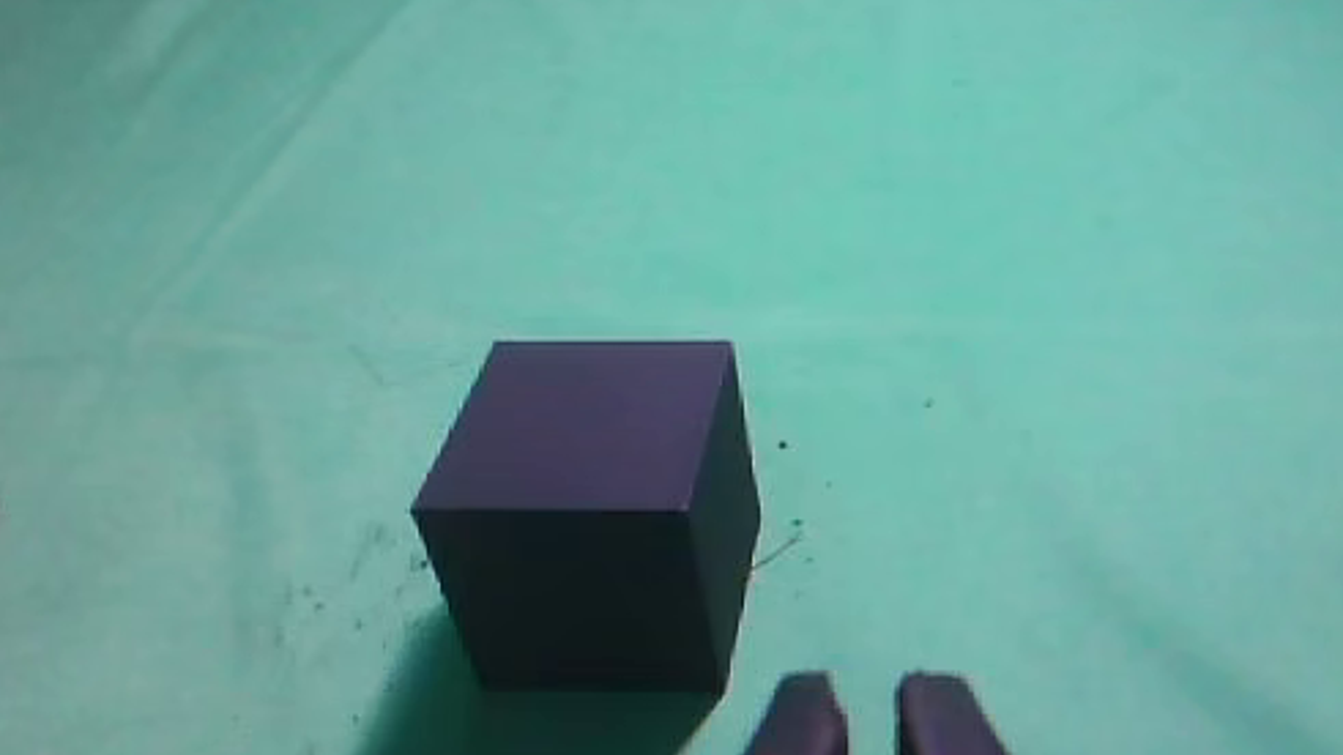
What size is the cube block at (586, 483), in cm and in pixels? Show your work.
True span ≈ 7.6 cm
Edges: (586, 343), (586, 690)
Span in pixels = 690 − 343 = 347 px
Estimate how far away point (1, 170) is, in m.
0.528
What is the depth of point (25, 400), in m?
0.398
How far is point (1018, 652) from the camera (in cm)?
29.2
